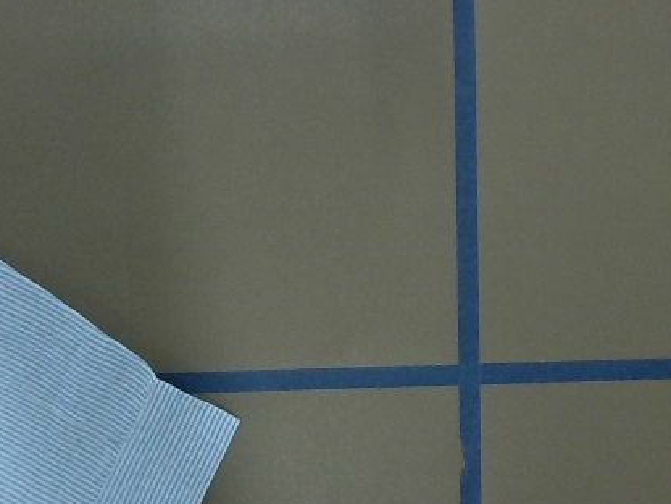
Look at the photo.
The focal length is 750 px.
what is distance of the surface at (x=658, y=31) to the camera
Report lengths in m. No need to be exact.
It's 0.36 meters away.

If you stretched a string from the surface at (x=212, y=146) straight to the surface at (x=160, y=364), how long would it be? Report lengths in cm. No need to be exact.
About 11 centimeters, straight-line.

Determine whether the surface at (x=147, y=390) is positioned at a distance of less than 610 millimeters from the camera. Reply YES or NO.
YES

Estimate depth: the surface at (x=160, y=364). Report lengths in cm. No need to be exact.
Around 35 centimeters.

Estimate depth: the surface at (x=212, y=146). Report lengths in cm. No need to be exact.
34 centimeters.

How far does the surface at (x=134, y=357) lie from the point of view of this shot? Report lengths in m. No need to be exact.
0.34 meters from the camera.

